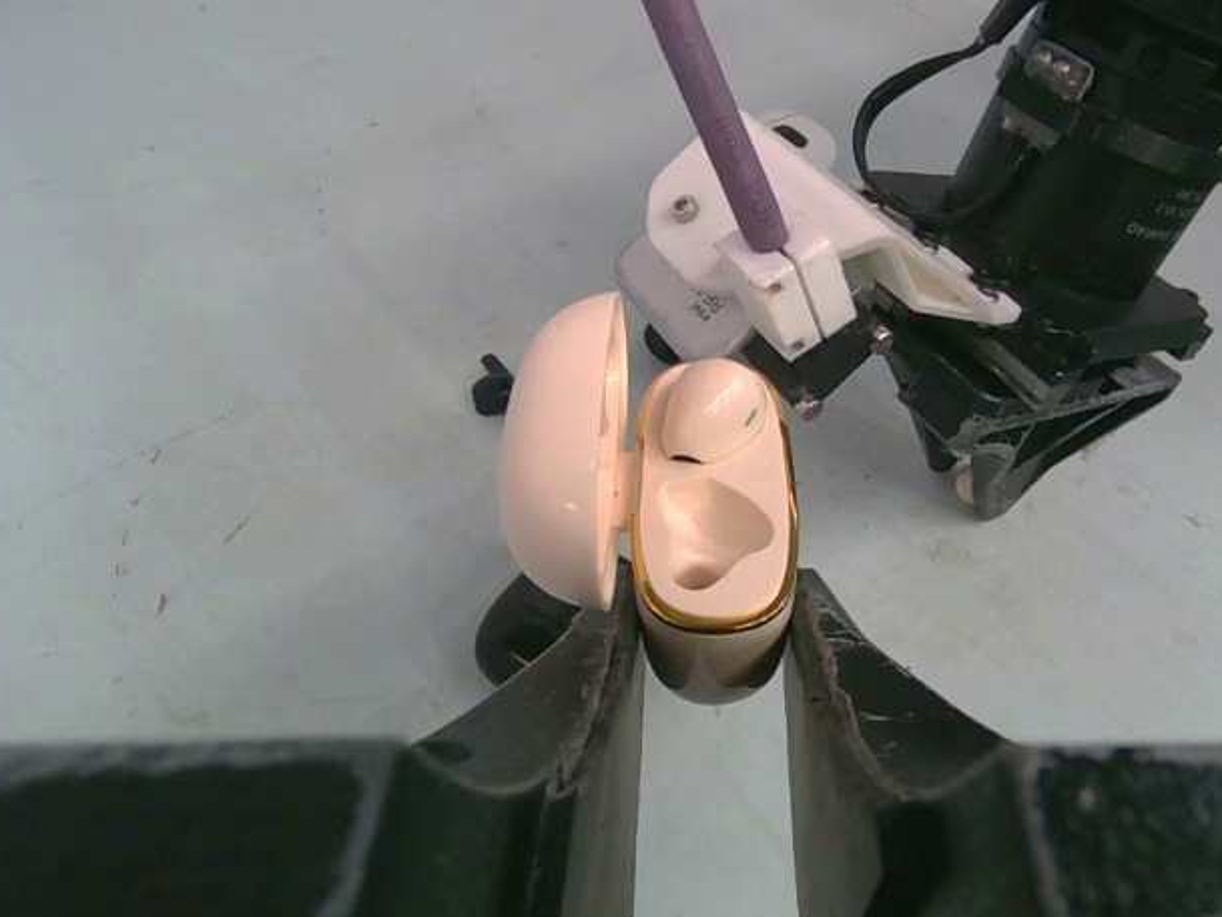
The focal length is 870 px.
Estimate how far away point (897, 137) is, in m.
0.454
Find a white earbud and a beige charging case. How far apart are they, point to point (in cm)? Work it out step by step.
White earbud: at (717, 400), depth ≈ 12.4 cm
Beige charging case: at (705, 512), depth ≈ 12.0 cm
Difference in the image plane ≈ 1.6 cm
Depth difference = 12.4 - 12.0 = 0.4 cm
Straight-line distance = √(difference in the image plane² + depth difference²) = √(1.6² + 0.4²) = 1.6 cm
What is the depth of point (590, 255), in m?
0.379
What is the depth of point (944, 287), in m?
0.186
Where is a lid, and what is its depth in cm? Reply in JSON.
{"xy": [564, 426], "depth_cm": 10.9}
